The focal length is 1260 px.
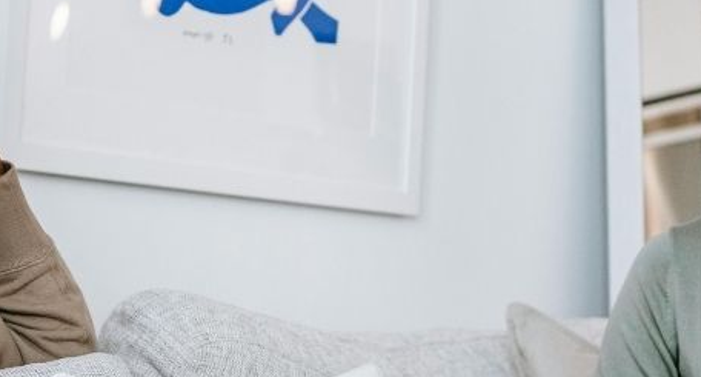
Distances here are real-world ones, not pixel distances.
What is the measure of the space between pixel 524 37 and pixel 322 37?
58 centimetres

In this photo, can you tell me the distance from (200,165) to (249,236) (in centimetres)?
17

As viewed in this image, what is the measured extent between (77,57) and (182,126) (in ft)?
0.70

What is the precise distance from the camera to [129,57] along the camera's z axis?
6.43 feet

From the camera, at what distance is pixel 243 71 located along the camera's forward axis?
2.10 meters

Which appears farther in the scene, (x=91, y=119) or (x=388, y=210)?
(x=388, y=210)

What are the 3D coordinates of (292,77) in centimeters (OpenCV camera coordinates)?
(-10, -19, 218)

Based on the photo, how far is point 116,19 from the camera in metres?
1.94

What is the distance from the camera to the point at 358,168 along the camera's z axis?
227 centimetres

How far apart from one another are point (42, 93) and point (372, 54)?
69 cm

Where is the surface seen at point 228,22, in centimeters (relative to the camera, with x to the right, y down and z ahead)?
(-20, -28, 209)

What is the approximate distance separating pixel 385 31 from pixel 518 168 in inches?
18.2

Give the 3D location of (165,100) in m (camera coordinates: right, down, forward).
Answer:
(-0.30, -0.14, 2.00)

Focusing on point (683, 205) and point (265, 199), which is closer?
point (265, 199)

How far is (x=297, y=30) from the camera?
218cm

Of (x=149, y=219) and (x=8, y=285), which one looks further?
(x=149, y=219)

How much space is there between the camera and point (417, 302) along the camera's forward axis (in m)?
2.40

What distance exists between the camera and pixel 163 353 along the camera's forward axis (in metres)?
1.54

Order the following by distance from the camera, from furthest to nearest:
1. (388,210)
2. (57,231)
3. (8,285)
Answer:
(388,210) → (57,231) → (8,285)

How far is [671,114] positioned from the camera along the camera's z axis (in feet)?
8.60

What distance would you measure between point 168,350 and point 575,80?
1.44m

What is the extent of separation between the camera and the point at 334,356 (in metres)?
1.71

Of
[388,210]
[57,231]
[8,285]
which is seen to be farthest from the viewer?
[388,210]
